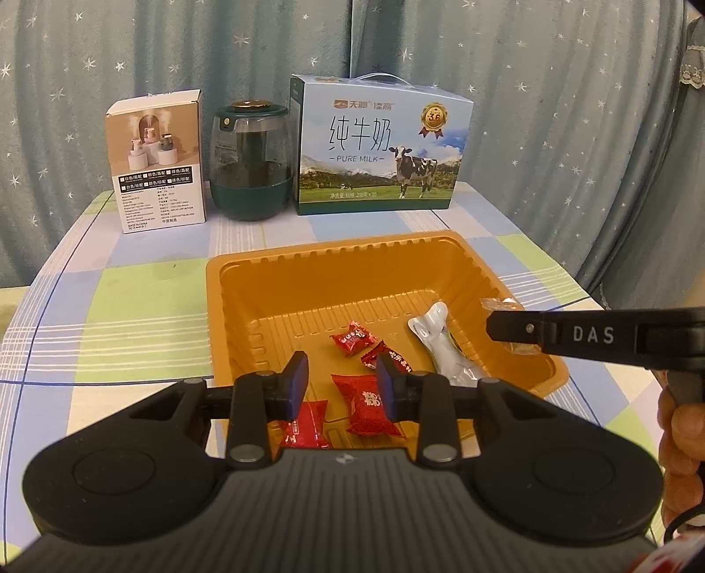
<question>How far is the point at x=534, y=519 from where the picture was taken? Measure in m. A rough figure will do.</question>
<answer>0.04 m</answer>
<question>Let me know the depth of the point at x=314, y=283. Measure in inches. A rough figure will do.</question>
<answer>13 in</answer>
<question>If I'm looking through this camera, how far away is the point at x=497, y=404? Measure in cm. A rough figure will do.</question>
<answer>8 cm</answer>
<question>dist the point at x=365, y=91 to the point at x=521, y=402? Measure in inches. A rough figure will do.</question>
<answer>17 in</answer>
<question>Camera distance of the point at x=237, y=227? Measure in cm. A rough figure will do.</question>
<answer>45 cm</answer>
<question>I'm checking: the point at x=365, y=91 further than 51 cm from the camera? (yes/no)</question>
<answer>no</answer>
